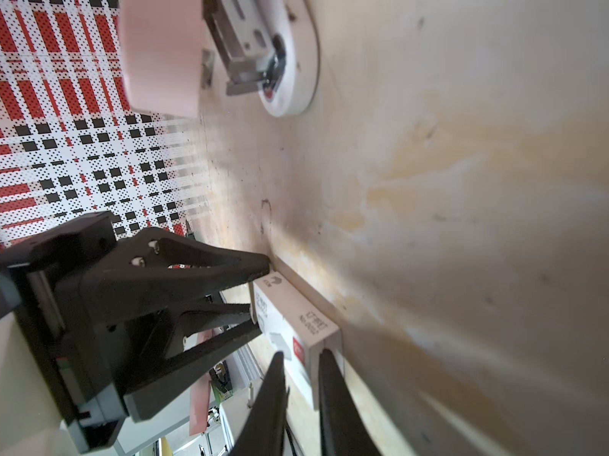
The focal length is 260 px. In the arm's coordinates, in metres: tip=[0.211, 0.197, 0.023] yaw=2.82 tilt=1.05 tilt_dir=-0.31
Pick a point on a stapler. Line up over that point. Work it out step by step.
Stapler: pixel (264, 59)
Where the gripper would land: (304, 363)
Offset right in the picture ≈ -0.020 m
Offset up in the picture ≈ 0.092 m
Picture right, in the arm's axes = (cos(yaw), sin(yaw)) = (cos(2.82), sin(2.82)) = (-0.949, 0.316)
Picture up, in the arm's axes = (-sin(yaw), cos(yaw)) = (-0.316, -0.949)
Move = offset right * picture right + offset up * picture up = -0.020 * (-0.949, 0.316) + 0.092 * (-0.316, -0.949) = (-0.010, -0.094) m
New position = tip + move = (0.211, 0.197) + (-0.010, -0.094) = (0.201, 0.103) m
Length of the move = sqrt((-0.010)^2 + (-0.094)^2) = 0.095 m
Lined up to begin with (within 0.02 m)? 0.095 >= 0.02, so no
